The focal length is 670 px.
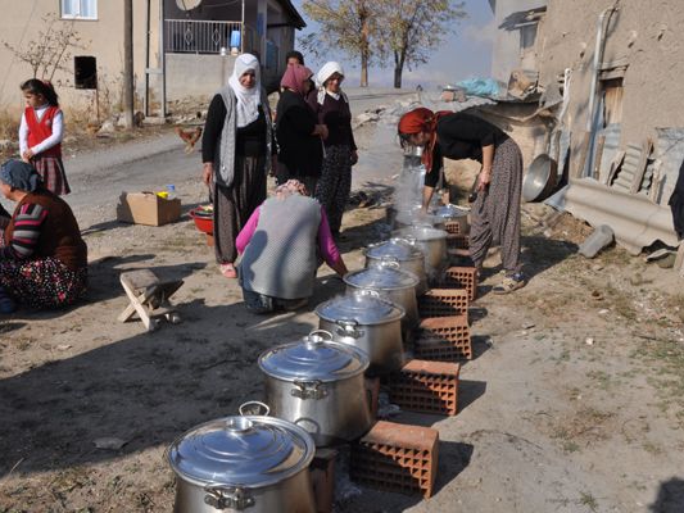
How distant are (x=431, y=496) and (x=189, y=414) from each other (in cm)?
132

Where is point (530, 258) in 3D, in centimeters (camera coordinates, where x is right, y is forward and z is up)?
(193, 683, -2)

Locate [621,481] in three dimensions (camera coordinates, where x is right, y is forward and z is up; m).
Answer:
(1.24, 2.95, -1.00)

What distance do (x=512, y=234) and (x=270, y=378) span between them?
337 cm

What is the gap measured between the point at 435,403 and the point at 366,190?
635 centimetres

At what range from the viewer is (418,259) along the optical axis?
184 inches

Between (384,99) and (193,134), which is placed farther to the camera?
(384,99)

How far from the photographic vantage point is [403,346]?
12.5ft

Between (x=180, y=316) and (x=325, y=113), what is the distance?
8.55 feet

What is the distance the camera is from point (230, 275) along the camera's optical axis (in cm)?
578

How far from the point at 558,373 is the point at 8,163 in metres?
3.88

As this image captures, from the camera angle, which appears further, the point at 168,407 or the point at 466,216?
the point at 466,216

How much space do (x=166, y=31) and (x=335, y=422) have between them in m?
19.5

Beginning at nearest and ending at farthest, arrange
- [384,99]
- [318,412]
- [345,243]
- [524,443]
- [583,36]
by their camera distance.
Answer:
[318,412] → [524,443] → [345,243] → [583,36] → [384,99]

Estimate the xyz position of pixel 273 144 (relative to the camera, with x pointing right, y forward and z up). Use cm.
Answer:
(-61, 606, 101)

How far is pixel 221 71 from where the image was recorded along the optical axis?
779 inches

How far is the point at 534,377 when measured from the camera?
4046mm

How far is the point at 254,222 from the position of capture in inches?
194

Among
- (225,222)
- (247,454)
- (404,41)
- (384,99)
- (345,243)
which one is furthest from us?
(404,41)

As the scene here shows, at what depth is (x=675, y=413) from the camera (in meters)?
3.55

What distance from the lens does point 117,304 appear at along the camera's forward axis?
16.7 feet

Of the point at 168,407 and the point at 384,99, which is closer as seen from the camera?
the point at 168,407

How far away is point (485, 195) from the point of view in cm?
559
